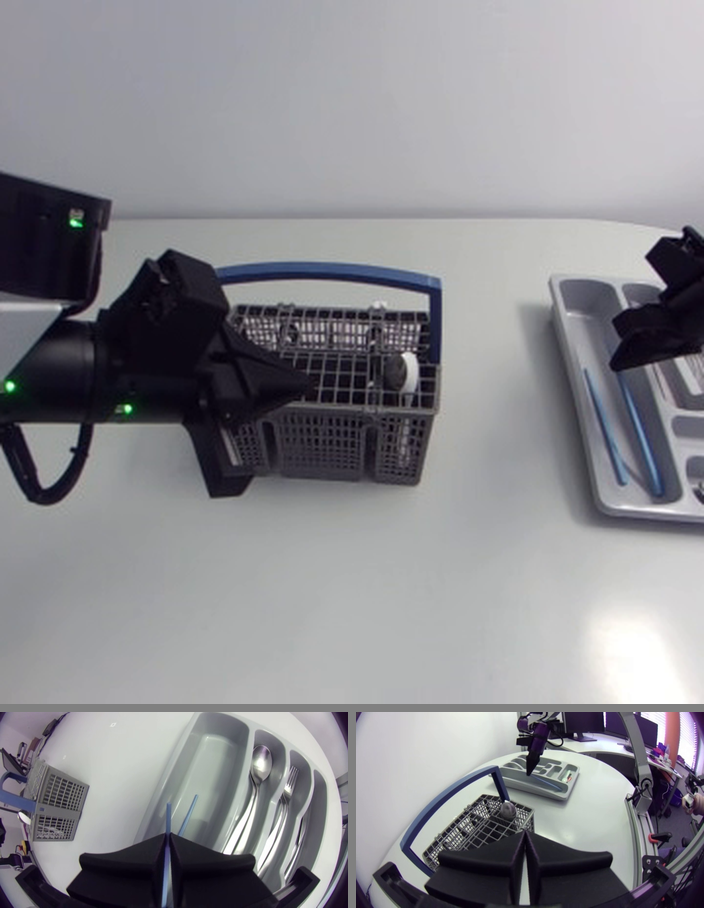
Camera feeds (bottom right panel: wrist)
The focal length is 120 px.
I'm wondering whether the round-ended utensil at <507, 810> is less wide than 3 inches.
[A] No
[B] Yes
[B] Yes
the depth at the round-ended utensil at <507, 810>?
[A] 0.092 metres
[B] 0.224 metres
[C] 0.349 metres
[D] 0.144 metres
[B] 0.224 metres
